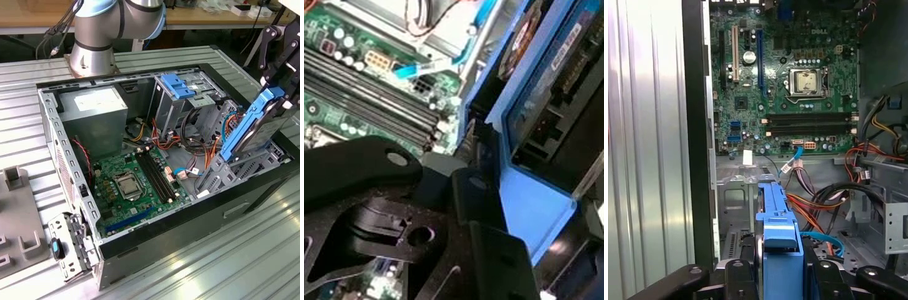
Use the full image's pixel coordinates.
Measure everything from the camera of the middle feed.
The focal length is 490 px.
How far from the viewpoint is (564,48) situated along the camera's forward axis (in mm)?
140

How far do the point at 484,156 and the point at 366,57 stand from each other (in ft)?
0.926

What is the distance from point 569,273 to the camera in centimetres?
12.6

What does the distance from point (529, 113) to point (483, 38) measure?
5.32 inches

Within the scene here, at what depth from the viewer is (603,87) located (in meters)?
0.137

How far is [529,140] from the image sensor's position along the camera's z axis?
0.466 feet

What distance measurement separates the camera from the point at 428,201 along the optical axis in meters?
0.110

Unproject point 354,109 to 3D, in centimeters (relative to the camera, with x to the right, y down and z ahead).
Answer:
(-8.3, -3.3, 42.5)

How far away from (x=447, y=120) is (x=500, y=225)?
319 mm

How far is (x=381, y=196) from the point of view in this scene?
103 millimetres

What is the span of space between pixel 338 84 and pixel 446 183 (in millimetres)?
321

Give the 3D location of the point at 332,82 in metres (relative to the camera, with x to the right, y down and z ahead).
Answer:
(-0.099, -0.055, 0.421)

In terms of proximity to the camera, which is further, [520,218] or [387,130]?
[387,130]

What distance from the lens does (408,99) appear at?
0.418 metres

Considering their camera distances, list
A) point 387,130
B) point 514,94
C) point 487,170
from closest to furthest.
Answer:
point 487,170 < point 514,94 < point 387,130

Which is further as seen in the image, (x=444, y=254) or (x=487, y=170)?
(x=487, y=170)

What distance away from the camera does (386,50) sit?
1.346ft

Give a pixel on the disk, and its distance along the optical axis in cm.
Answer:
(581, 49), 13.5 cm
